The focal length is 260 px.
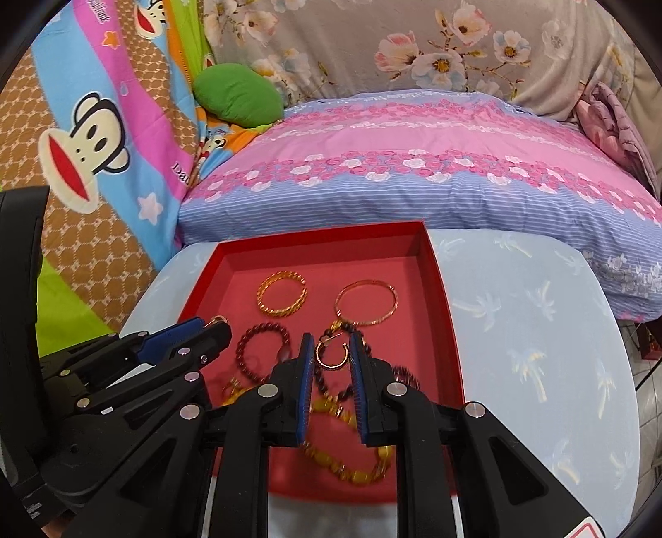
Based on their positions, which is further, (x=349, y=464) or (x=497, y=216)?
(x=497, y=216)

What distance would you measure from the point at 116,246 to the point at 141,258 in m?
0.052

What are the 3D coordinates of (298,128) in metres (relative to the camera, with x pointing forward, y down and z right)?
(0.646, -0.433, -0.097)

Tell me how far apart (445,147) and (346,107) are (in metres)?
0.507

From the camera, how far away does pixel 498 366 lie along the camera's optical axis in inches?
6.78

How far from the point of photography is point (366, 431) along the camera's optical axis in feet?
0.216

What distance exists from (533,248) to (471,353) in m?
0.179

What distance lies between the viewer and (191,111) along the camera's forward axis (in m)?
0.508

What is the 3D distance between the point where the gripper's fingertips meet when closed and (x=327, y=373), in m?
0.088

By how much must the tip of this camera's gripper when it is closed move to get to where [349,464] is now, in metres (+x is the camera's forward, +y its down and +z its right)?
(0.020, 0.097, 0.012)

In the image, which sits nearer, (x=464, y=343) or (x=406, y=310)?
(x=464, y=343)

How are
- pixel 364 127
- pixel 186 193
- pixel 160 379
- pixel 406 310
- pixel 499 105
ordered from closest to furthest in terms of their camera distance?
pixel 160 379 → pixel 406 310 → pixel 186 193 → pixel 364 127 → pixel 499 105

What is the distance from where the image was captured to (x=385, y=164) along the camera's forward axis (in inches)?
15.04

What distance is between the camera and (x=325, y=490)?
0.137 metres

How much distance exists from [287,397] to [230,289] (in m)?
0.249

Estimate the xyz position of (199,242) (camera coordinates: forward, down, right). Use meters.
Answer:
(0.421, -0.066, -0.241)

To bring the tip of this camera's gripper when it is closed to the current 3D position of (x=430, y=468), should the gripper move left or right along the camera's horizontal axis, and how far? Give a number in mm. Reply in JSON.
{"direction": "right", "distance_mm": 21}

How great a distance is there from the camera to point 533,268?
0.749 ft

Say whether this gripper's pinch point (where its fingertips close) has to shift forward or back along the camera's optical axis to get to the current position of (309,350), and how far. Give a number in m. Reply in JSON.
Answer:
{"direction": "back", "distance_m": 0.024}

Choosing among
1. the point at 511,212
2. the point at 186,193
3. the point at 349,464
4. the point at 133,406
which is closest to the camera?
the point at 133,406

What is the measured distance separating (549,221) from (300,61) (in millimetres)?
1014

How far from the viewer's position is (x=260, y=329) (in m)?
0.249

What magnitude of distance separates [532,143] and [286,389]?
0.708 meters

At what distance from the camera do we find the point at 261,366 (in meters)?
0.221

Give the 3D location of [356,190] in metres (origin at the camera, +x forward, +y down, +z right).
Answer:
(0.342, -0.123, 0.033)

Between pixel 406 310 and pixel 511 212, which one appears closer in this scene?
pixel 406 310

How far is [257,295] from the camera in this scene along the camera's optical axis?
0.276m
